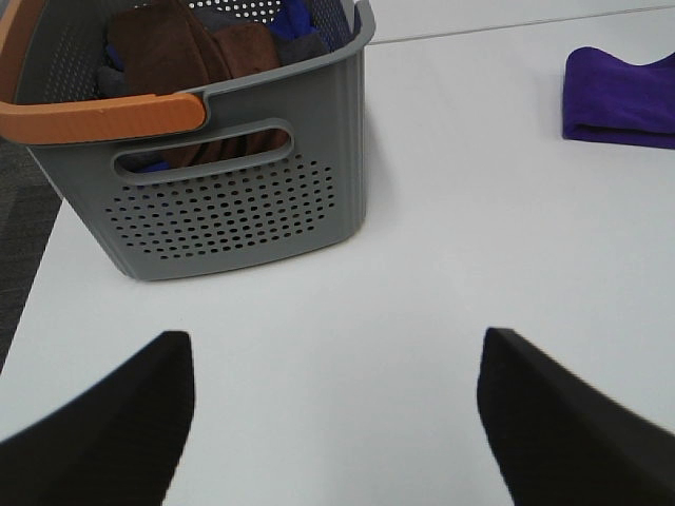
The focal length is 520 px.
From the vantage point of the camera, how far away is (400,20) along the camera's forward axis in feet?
2.44

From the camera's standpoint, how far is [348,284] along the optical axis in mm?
461

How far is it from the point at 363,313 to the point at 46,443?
37.5cm

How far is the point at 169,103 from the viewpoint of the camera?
32.1 cm

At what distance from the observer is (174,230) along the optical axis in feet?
1.39

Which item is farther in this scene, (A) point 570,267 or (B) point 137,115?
(A) point 570,267

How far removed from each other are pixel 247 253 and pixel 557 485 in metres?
0.40

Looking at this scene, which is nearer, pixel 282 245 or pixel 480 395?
pixel 480 395

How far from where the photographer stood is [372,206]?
0.52 m

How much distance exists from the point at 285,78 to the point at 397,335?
22.1 centimetres

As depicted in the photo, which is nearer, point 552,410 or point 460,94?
point 552,410

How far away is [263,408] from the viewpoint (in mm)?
394

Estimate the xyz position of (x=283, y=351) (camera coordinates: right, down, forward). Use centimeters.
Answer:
(-4.2, 9.9, 42.3)

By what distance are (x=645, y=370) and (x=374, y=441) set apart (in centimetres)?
20.6

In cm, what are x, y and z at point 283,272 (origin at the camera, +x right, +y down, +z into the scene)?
(-4.8, 3.9, 47.5)

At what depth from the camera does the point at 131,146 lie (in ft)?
1.15

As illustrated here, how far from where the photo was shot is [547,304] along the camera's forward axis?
0.43m

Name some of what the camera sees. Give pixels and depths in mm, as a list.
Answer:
- orange handle (100, 117): 324 mm
- towel (622, 98): 573 mm
